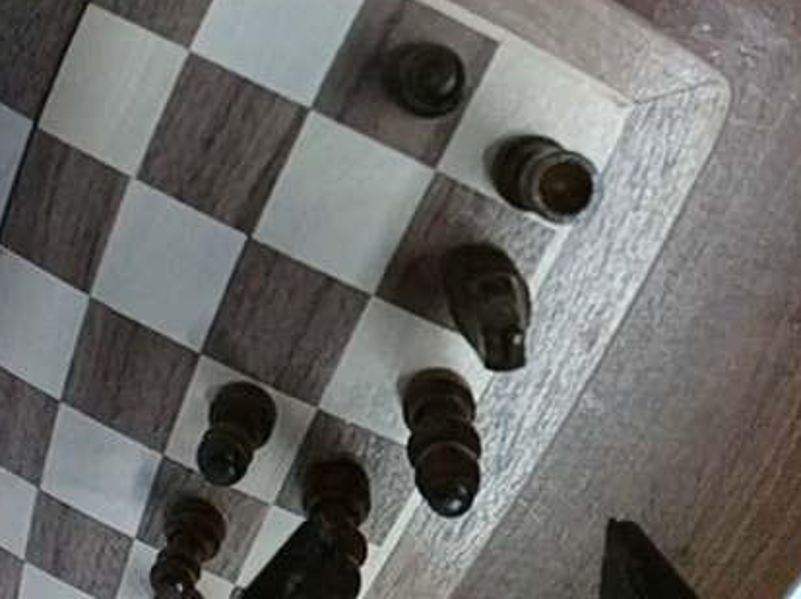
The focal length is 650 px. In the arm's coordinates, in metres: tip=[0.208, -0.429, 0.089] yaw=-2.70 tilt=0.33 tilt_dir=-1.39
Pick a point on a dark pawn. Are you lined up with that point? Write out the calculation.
Dark pawn: pixel (241, 413)
Where the gripper would land: (463, 506)
Offset right in the image ≈ -0.045 m
Offset up in the image ≈ 0.006 m
Image right, in the arm's axes = (cos(yaw), sin(yaw)) = (cos(-2.70), sin(-2.70)) = (-0.904, -0.427)
Image up, in the arm's axes = (-sin(yaw), cos(yaw)) = (0.427, -0.904)
Move = offset right · image right + offset up · image up = -0.045 · (-0.904, -0.427) + 0.006 · (0.427, -0.904) = (0.043, 0.014) m
Goal = tip + move = (0.208, -0.429) + (0.043, 0.014) = (0.251, -0.415) m
Distance to move = √(0.043² + 0.014²) = 0.045 m
Lined up (within 0.02 m)? 0.045 ≥ 0.02, so no
